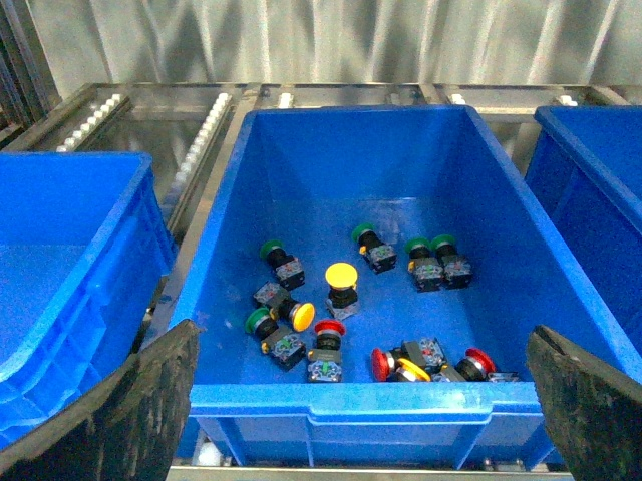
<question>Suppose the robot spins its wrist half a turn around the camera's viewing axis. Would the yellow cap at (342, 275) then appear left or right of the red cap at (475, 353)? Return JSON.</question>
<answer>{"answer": "right"}</answer>
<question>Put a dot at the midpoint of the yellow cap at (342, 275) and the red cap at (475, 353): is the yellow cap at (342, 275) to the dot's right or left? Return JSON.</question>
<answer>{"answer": "left"}</answer>
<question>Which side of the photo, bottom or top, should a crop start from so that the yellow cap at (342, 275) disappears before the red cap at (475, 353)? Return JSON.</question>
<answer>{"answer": "top"}</answer>
